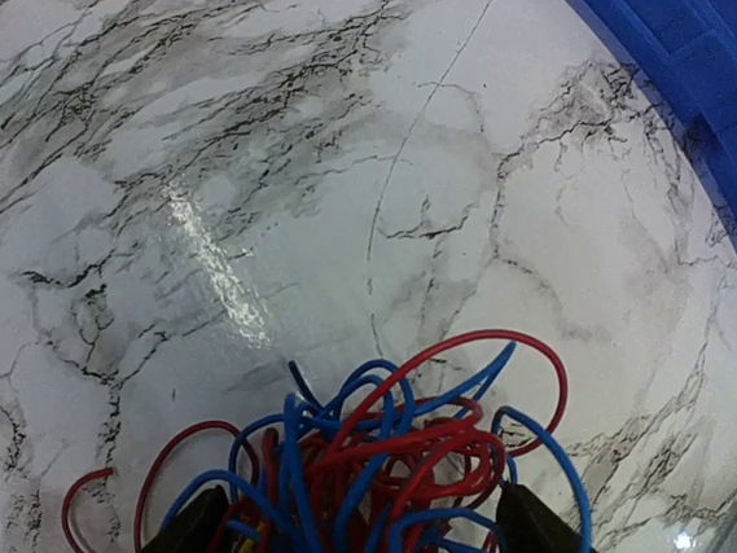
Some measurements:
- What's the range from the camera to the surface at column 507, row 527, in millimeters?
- Maybe 87 millimeters.
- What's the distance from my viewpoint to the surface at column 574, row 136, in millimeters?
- Somewhere near 161 millimeters.
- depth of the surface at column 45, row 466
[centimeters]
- I'd say 9 centimeters.
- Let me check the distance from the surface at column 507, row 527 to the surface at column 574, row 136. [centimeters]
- About 15 centimeters, straight-line.
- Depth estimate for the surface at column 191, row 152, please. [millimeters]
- About 123 millimeters from the camera.
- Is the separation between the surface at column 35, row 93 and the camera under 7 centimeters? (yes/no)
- no
